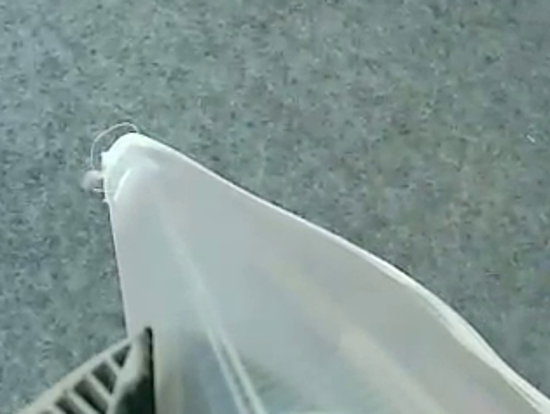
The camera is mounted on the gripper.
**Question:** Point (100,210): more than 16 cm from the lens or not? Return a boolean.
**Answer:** True

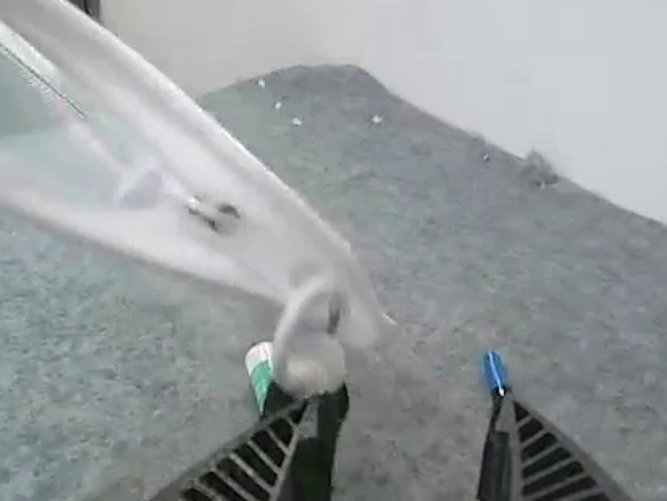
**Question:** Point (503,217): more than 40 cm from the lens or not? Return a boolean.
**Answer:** True

